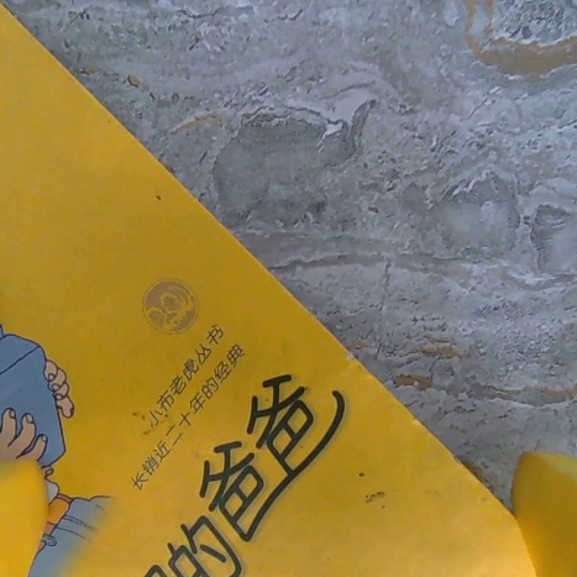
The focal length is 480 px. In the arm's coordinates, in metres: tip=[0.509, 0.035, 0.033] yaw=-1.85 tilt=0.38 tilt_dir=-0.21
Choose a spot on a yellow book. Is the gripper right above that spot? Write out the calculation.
Yellow book: at (219, 451)
Where the gripper would land: (280, 472)
Gap right in the image ≈ -0.013 m
Gap up in the image ≈ 0.005 m
Image right, in the arm's axes = (cos(yaw), sin(yaw)) = (cos(-1.85), sin(-1.85)) = (-0.276, -0.961)
Image up, in the arm's axes = (-sin(yaw), cos(yaw)) = (0.961, -0.276)
Move = gap right × image right + gap up × image up = -0.013 × (-0.276, -0.961) + 0.005 × (0.961, -0.276) = (0.008, 0.011) m
Goal = tip + move = (0.509, 0.035) + (0.008, 0.011) = (0.517, 0.046) m
Distance to move = √(0.008² + 0.011²) = 0.014 m
Lined up (within 0.02 m)? 0.014 < 0.02, so yes
